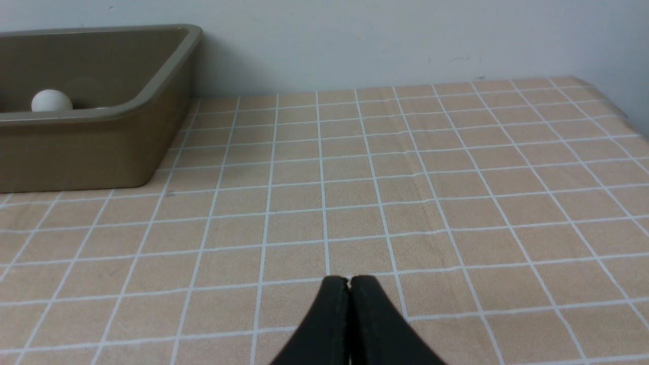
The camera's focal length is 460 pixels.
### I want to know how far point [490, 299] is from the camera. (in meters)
0.302 meters

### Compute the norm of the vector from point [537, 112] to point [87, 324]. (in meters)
0.467 meters

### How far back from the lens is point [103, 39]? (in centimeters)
52.2 centimeters

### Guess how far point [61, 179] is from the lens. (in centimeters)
41.2 centimeters

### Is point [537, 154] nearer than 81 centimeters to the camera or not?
yes

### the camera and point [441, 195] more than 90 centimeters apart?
no

